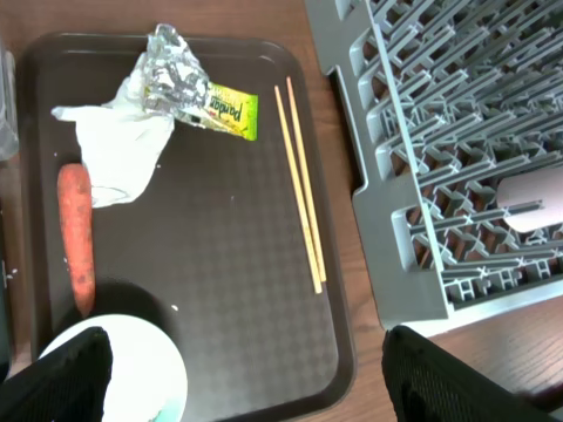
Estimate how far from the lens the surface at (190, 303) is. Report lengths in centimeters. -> About 36.5 cm.
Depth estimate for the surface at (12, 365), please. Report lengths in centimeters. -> About 29.8 cm.
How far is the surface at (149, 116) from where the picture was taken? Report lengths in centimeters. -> About 36.5 cm.
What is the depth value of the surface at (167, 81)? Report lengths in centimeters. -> About 36.7 cm.
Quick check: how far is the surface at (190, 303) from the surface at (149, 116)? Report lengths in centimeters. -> About 18.7 cm.
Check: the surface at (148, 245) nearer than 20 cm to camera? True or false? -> False.
